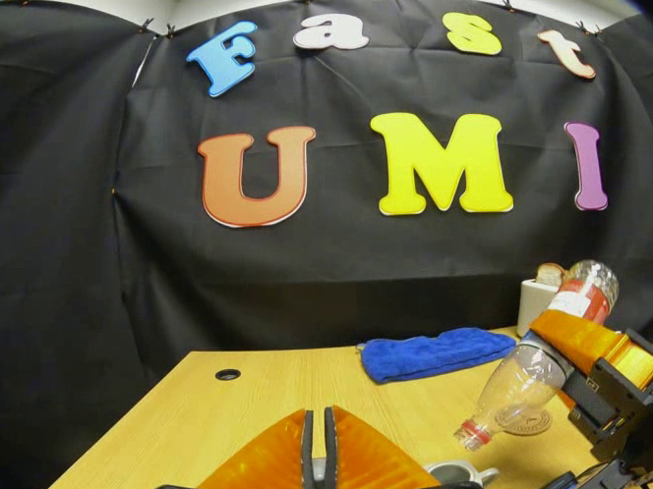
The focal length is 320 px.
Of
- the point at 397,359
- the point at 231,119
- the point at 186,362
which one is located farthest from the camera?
the point at 231,119

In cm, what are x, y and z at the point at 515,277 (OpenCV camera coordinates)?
(47.3, 7.9, 68.0)

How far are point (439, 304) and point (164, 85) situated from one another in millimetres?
1118

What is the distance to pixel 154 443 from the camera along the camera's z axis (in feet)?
0.979

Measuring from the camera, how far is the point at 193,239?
0.745 metres

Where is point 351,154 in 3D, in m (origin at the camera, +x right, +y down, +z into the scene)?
(0.062, -0.254, 0.749)

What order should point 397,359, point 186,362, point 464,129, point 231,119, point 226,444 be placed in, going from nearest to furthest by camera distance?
1. point 226,444
2. point 397,359
3. point 186,362
4. point 464,129
5. point 231,119

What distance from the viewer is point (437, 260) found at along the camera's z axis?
2.285 feet

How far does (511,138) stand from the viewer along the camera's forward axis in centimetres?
69.5

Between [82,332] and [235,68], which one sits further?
[235,68]

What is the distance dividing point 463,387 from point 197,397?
47.2 cm

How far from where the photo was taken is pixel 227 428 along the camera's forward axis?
36.2cm

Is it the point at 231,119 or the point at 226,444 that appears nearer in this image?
the point at 226,444

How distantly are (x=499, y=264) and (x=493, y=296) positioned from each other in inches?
3.54

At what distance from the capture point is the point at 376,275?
0.706 meters

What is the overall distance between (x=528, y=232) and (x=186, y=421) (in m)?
0.858

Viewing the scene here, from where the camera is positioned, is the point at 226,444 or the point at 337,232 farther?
the point at 337,232

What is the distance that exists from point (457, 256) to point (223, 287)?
570 mm

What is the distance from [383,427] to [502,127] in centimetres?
83.7

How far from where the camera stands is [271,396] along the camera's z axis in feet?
1.549

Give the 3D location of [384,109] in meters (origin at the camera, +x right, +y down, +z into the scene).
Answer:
(0.150, -0.406, 0.747)

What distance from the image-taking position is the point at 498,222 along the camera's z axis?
689 millimetres

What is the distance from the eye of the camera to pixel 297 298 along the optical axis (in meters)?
0.723
